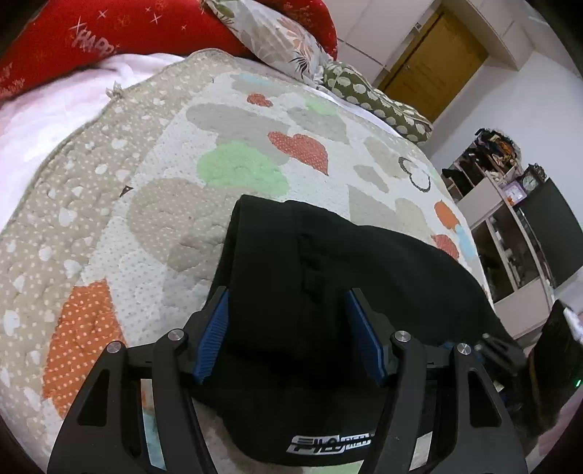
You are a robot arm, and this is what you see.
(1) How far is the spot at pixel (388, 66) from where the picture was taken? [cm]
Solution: 186.7
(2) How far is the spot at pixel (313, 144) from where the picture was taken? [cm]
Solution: 30.4
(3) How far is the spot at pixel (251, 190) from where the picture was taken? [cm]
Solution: 20.2
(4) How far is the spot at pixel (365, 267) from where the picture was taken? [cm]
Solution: 14.8
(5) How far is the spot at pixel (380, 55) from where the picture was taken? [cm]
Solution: 137.4
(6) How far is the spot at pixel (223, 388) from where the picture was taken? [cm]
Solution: 9.7
